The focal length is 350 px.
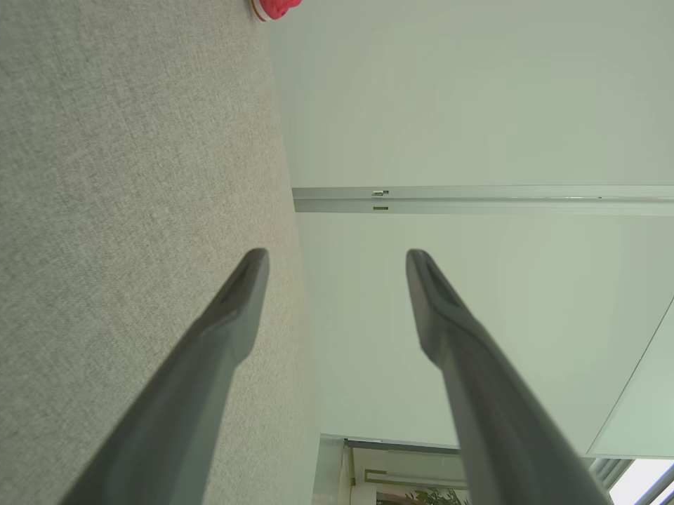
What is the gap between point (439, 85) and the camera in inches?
23.75

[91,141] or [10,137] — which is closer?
[10,137]

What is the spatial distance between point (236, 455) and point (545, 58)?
71.6 centimetres

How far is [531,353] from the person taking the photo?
0.968m

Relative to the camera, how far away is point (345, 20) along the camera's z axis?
55.0 centimetres

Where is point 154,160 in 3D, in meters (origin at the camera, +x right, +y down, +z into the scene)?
(-0.095, -0.049, 0.174)

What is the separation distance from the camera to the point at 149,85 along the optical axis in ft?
0.549

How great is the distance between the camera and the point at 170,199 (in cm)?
18.9

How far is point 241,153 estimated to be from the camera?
0.282 m

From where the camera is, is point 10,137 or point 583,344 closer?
point 10,137

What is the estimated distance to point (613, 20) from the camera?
0.517 metres

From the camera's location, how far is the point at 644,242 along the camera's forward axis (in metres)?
0.750

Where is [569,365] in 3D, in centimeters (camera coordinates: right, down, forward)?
(65.7, 31.8, 97.9)

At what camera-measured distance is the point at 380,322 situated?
960 millimetres

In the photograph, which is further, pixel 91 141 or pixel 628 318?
pixel 628 318

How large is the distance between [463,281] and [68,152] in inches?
33.46

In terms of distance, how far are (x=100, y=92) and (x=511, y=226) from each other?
2.590 ft

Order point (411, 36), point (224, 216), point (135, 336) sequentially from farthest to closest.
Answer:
point (411, 36), point (224, 216), point (135, 336)

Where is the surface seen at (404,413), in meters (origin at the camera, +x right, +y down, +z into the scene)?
(0.228, 0.541, 1.172)

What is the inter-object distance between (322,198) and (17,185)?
2.151 feet

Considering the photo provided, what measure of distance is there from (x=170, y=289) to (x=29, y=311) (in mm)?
78

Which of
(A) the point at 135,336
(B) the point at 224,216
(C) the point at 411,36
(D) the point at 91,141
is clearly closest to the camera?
(D) the point at 91,141

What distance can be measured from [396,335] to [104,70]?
94.1cm
